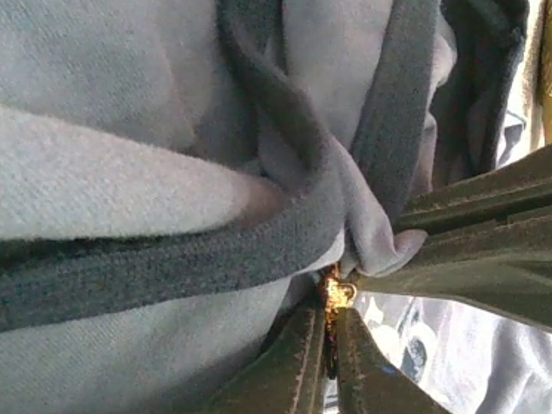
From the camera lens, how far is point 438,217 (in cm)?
13.1

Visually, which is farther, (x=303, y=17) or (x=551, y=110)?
(x=551, y=110)

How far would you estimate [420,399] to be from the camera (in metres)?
0.083

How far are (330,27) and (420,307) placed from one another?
14.7 centimetres

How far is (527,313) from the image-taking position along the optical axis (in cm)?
13.8

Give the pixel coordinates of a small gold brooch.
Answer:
(336,284)

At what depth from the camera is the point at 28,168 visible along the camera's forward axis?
0.063 m

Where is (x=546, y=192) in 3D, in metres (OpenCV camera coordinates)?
(0.057, -0.003, 0.118)

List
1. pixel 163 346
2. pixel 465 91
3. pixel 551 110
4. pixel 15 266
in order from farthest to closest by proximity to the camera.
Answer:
1. pixel 551 110
2. pixel 465 91
3. pixel 163 346
4. pixel 15 266

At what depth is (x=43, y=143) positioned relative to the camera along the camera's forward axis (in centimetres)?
6.5

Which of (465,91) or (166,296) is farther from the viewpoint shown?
(465,91)

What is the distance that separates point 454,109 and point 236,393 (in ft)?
0.446

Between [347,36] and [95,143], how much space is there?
0.224 feet

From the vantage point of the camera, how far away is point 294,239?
0.092 metres

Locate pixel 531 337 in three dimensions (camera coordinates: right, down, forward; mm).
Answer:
(178, 91, 384)

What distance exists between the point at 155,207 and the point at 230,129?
1.71 inches

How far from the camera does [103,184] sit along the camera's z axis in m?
0.069

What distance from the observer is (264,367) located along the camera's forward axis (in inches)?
3.89
